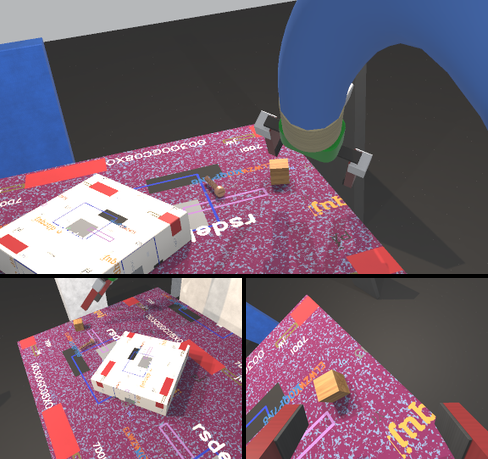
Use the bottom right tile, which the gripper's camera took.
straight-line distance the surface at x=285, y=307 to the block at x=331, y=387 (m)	2.31
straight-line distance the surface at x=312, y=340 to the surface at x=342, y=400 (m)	0.12
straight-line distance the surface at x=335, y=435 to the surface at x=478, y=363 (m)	1.14
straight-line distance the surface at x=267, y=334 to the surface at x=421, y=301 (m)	1.95
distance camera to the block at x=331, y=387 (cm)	14
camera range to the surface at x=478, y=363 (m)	0.91
